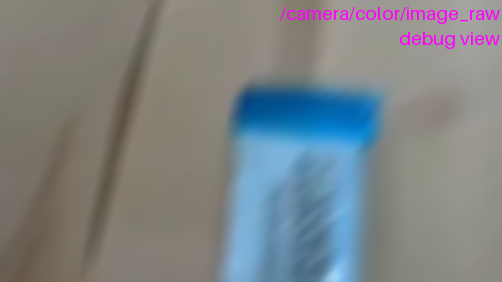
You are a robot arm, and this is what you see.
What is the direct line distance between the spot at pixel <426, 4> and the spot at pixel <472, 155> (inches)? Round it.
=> About 2 inches.
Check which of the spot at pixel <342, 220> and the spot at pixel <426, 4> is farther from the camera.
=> The spot at pixel <426, 4>.
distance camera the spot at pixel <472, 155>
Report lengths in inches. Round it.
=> About 6 inches.
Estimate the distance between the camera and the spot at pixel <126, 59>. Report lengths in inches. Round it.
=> About 6 inches.
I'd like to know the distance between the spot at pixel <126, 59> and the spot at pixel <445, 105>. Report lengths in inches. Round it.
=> About 3 inches.
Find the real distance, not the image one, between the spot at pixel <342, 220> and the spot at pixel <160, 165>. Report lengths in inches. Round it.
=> About 2 inches.
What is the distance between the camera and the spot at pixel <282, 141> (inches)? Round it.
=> About 5 inches.
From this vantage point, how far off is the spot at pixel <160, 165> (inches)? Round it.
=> About 6 inches.
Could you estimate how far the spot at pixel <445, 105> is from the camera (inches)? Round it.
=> About 6 inches.
